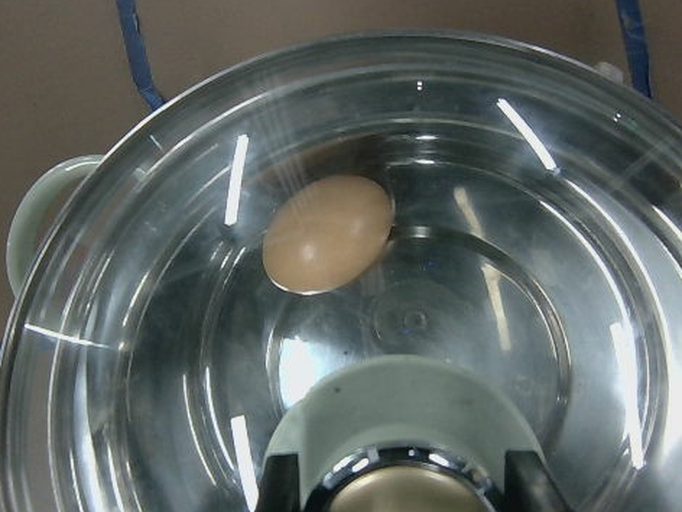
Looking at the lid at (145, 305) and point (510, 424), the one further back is the lid at (145, 305).
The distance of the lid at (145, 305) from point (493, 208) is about 136 mm.
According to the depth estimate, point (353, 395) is 162 mm from the camera.
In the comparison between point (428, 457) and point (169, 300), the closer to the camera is point (428, 457).
